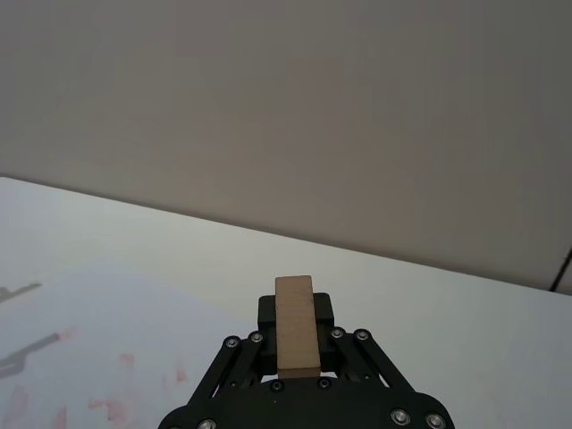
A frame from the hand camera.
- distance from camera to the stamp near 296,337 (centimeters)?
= 14.9
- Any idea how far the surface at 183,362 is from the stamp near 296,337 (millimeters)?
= 193
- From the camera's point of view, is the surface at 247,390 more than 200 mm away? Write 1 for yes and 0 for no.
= 0
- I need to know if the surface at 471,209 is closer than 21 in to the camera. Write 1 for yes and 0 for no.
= 1
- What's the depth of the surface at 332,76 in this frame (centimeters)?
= 32.1
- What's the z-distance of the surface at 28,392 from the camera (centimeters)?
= 27.8
